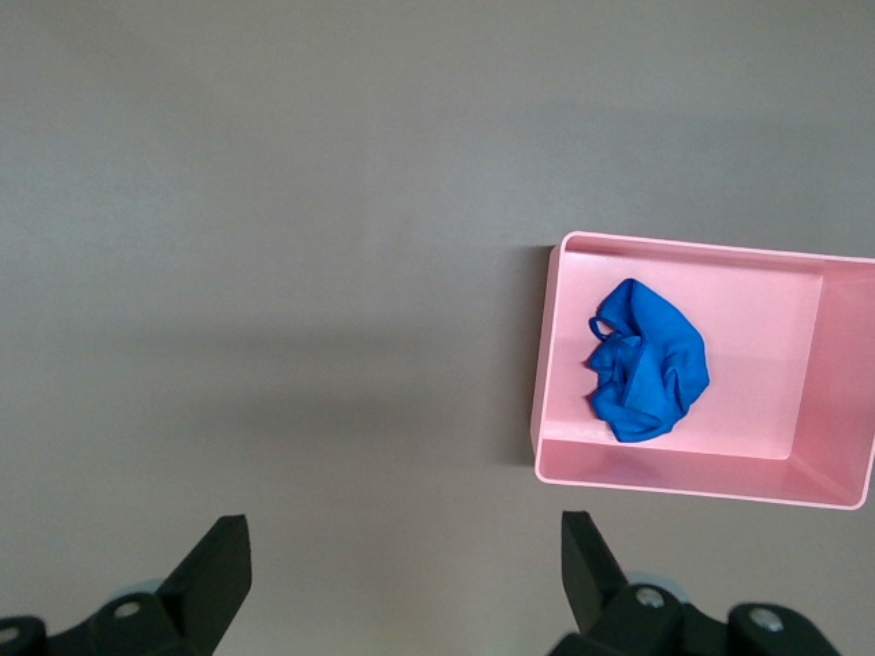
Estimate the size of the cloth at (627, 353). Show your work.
Actual size ≈ 14.6 cm
Opposite edges: (592, 318), (686, 413)
Size in the image = √((686 − 592)² + (413 − 318)²) = 134 px
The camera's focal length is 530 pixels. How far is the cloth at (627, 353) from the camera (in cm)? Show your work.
Depth = focal length × actual size / size in the image = 530 × 14.6 / 134 = 57.7 cm
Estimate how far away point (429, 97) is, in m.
0.56
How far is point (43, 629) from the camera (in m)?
0.11
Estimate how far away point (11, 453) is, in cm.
63.3
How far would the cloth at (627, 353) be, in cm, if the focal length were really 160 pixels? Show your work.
Depth = focal length × actual size / size in the image = 160 × 14.6 / 134 = 17.4 cm
